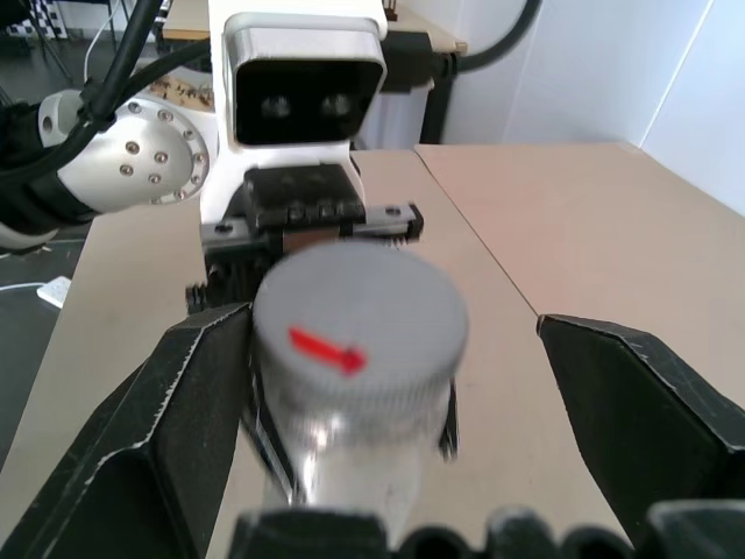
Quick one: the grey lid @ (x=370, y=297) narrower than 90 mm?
yes
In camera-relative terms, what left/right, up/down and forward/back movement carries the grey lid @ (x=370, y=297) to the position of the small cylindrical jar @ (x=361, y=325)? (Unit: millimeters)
left by 2, down by 5 and back by 7
